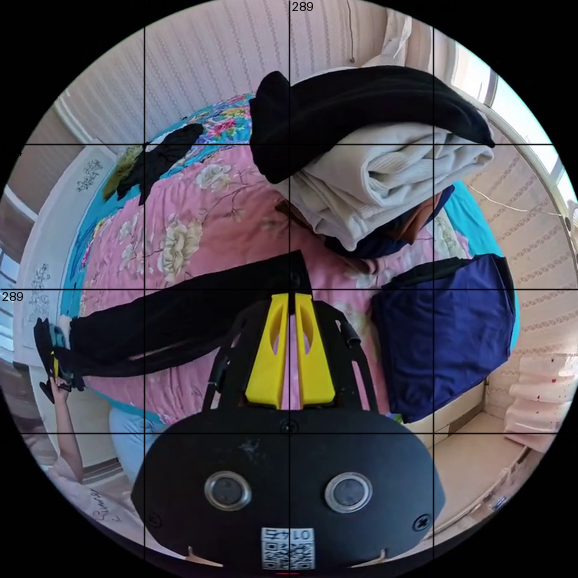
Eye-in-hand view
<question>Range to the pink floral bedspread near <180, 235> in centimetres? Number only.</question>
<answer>38.4</answer>
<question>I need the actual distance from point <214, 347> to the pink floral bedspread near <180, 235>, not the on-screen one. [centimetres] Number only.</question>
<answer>31.0</answer>
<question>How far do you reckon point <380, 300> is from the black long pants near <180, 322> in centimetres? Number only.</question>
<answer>38.5</answer>
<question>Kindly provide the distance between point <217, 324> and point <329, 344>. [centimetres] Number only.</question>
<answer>27.5</answer>
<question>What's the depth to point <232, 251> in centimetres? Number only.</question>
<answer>34.6</answer>
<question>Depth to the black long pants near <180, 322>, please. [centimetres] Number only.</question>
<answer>31.2</answer>
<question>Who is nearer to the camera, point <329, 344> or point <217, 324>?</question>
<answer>point <329, 344></answer>
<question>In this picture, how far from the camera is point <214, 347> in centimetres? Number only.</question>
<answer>29.9</answer>
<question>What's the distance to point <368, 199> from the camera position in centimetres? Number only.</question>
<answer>11.4</answer>
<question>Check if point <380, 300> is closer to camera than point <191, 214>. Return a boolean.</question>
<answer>true</answer>
